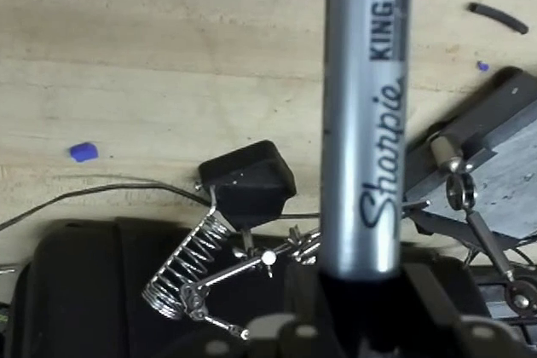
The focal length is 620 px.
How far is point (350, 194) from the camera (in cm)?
15.5
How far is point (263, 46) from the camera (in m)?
0.34
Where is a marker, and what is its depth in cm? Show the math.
Location: (366, 103)
Edges: (323, 105), (406, 108)
Span in pixels = √((406 - 323)² + (108 - 105)²) = 83 px
Actual span ≈ 2.0 cm
Distance = focal length · actual span / span in pixels = 620 · 2.0 / 83 = 14.9 cm
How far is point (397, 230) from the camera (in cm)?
15.9
